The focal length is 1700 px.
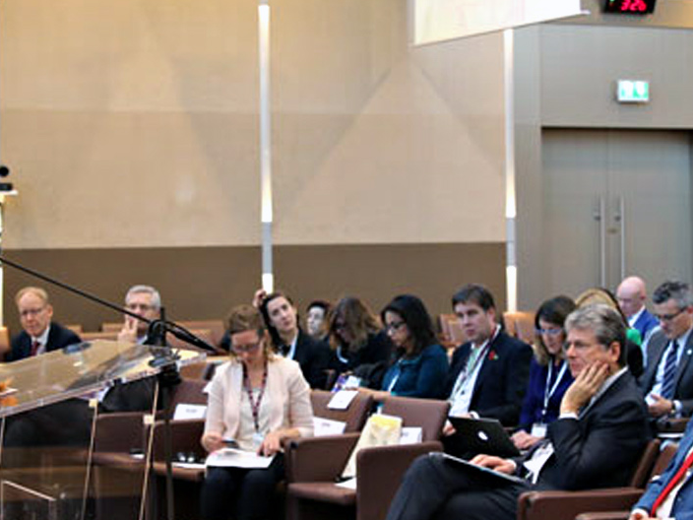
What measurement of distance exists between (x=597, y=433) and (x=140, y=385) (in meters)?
1.77

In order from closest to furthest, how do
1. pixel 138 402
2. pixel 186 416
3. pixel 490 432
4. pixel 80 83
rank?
1. pixel 138 402
2. pixel 490 432
3. pixel 186 416
4. pixel 80 83

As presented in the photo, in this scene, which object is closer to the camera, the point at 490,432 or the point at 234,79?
the point at 490,432

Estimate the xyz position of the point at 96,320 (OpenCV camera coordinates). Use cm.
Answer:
(-207, 50, 1414)

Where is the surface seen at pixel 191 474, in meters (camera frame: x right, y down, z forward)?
(-0.75, 1.03, 8.18)

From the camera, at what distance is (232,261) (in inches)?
577

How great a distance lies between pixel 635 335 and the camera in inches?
398

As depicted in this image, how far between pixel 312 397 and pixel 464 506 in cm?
262

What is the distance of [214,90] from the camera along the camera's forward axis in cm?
1466

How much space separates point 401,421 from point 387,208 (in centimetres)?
778

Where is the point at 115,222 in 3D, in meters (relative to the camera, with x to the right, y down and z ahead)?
(-1.93, -0.31, 14.30)

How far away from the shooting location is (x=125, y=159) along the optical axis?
14368mm

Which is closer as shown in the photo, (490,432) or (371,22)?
(490,432)

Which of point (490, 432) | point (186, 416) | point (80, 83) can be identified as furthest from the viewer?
point (80, 83)

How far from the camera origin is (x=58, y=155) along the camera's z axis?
1417 cm

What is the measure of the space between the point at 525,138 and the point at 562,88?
0.57 meters

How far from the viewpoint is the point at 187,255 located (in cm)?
1452

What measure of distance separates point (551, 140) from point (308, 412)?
8149 mm

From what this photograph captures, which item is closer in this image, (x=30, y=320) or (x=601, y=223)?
(x=30, y=320)

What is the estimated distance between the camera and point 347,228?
15017mm

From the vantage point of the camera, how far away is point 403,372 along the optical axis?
8465 mm

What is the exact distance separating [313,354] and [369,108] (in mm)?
5722

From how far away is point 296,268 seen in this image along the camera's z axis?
14827 millimetres
